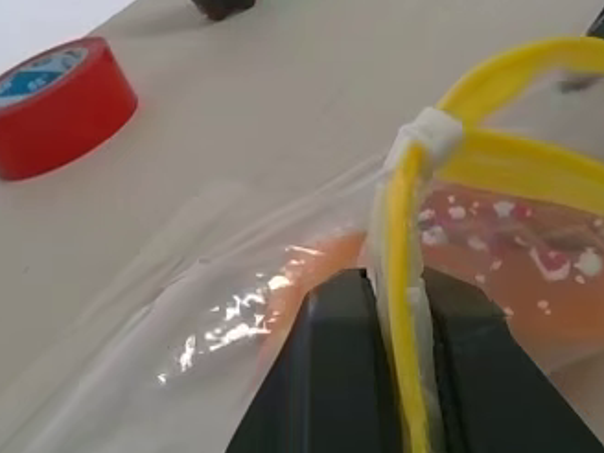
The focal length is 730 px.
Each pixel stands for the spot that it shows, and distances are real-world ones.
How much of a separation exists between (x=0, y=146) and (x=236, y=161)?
0.593 ft

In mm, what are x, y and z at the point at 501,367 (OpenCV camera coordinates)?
(19, 13, 69)

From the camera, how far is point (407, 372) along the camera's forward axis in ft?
0.22

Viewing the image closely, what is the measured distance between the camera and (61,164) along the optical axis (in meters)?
0.46

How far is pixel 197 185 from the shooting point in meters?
0.36

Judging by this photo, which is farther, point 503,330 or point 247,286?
point 247,286

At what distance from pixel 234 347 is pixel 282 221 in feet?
0.23

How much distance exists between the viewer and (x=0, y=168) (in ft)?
1.54

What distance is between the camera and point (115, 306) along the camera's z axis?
0.976 feet

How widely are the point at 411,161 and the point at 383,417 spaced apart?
0.110 ft

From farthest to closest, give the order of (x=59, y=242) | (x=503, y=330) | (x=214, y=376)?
(x=59, y=242) > (x=214, y=376) > (x=503, y=330)

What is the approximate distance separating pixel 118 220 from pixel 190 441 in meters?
0.17

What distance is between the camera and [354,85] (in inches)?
15.05

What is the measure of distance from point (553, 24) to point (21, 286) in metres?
0.28

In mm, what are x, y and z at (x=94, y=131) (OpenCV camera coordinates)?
(-130, -60, 462)

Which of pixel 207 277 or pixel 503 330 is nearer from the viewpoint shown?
pixel 503 330

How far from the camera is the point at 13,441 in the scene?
25.2cm

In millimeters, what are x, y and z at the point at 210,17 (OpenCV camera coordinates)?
(-71, -164, 574)

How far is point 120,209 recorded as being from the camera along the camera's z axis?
37.3cm

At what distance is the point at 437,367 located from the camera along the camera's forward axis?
0.07m

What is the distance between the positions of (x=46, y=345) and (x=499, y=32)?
25.9cm

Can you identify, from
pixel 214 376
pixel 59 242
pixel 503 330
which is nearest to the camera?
pixel 503 330

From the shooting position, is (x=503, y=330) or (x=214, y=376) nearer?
(x=503, y=330)
